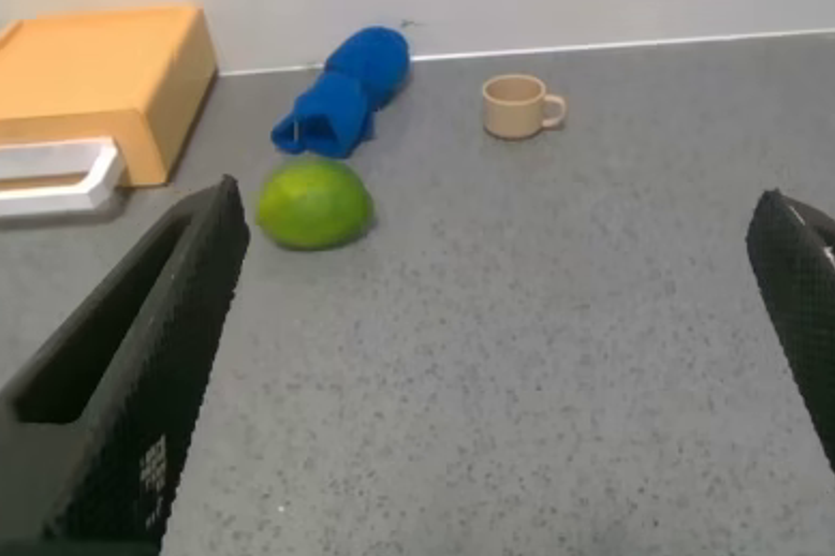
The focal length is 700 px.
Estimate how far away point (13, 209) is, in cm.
53.6
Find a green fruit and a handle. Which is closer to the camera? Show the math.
Green fruit: at (312, 200), depth ≈ 49.2 cm
Handle: at (41, 159), depth ≈ 56.6 cm
Compare the depths: 49.2 < 56.6
Closer: green fruit
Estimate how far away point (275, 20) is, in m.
0.722
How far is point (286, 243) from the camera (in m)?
0.514
